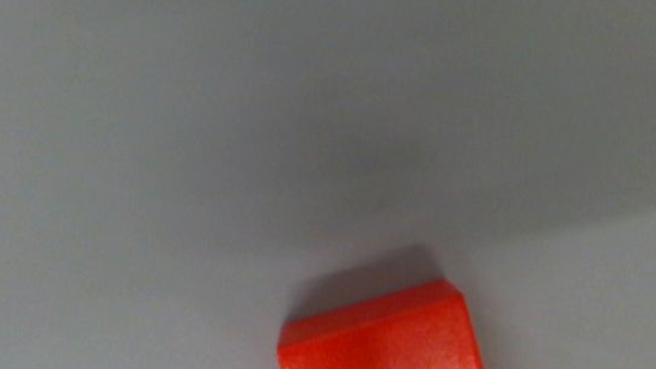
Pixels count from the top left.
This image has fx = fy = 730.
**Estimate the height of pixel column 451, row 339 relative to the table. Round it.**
2 centimetres

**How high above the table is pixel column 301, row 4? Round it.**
0 centimetres

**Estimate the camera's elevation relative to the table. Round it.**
18 centimetres

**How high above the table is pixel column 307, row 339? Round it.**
2 centimetres

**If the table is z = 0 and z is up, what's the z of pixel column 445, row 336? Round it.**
2 centimetres

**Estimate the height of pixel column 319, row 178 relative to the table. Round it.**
0 centimetres

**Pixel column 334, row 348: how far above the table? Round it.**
2 centimetres

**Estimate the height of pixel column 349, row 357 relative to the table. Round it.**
2 centimetres

